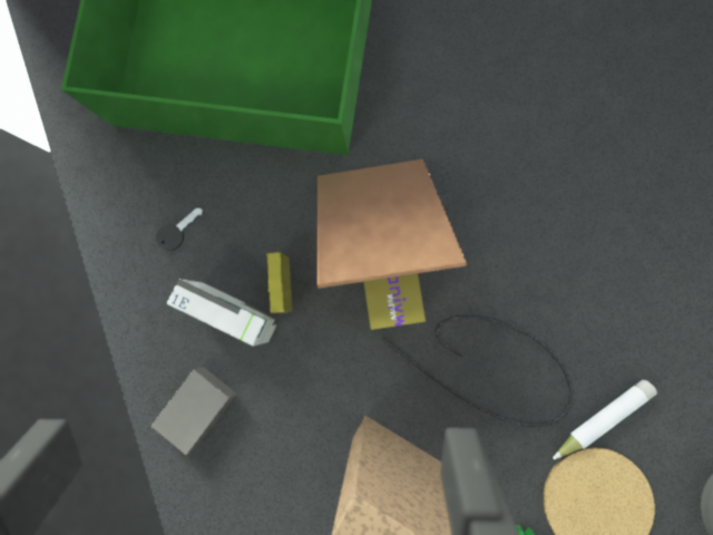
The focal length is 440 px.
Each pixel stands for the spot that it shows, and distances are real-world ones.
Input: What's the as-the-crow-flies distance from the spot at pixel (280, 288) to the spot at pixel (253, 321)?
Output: around 0.038 m
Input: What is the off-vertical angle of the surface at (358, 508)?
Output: around 90°
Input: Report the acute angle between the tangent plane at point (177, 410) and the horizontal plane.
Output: around 0°
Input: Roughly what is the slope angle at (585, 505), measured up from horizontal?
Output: around 0°
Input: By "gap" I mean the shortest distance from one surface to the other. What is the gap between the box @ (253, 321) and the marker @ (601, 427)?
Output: around 0.281 m
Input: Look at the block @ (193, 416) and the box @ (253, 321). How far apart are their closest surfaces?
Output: around 0.049 m
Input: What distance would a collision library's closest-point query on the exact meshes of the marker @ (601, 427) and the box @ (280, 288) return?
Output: around 0.273 m
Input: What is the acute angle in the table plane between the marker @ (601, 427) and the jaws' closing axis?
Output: around 37°
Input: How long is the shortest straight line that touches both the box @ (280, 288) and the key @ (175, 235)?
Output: around 0.089 m
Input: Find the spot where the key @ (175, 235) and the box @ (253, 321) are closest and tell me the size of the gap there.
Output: around 0.045 m
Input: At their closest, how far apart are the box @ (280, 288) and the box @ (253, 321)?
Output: around 0.006 m
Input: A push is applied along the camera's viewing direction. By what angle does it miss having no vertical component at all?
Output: around 83°
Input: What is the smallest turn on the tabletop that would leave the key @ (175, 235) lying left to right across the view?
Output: around 32°
